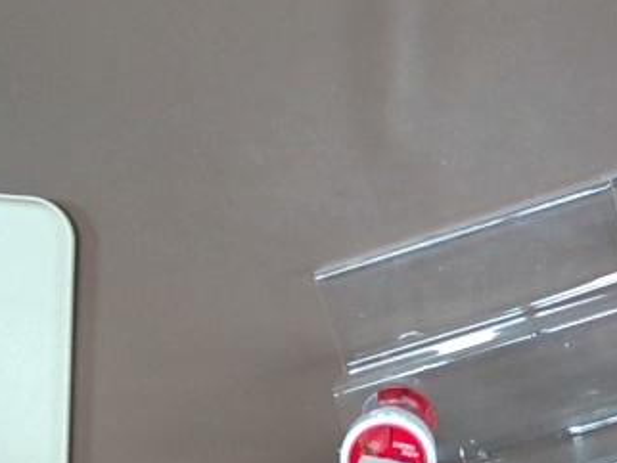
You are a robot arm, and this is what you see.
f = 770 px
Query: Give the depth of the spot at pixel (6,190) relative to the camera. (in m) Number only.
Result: 0.644
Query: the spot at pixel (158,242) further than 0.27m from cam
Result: yep
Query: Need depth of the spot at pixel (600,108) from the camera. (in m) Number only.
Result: 0.551
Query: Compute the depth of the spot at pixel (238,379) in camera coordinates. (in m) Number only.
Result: 0.608
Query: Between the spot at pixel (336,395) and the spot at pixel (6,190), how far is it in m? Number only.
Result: 0.304
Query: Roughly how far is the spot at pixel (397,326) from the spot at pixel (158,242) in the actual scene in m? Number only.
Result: 0.198
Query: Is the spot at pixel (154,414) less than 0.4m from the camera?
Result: nope
